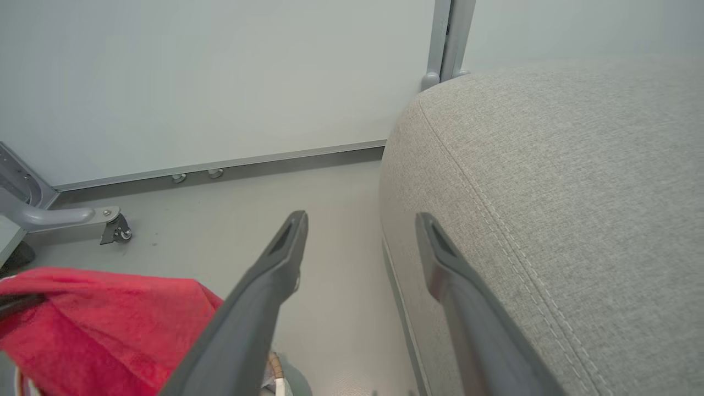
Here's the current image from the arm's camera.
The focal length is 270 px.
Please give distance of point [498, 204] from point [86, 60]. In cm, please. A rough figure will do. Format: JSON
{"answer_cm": 71}
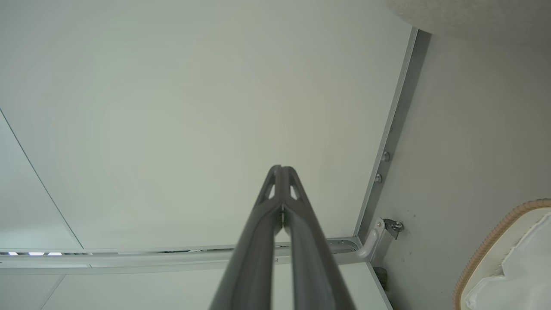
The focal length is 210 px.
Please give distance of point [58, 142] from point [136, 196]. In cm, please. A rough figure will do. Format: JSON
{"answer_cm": 28}
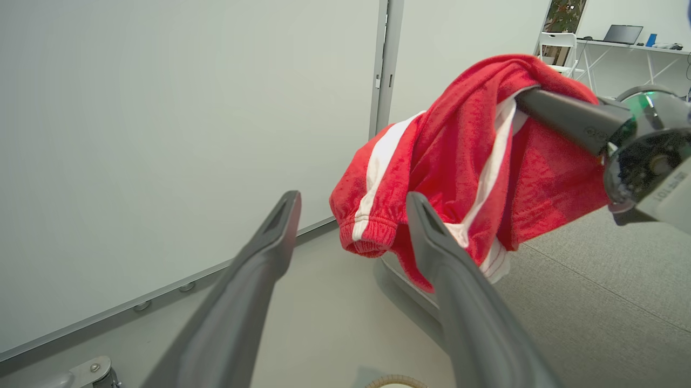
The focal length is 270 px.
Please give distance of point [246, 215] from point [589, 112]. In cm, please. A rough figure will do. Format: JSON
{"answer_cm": 66}
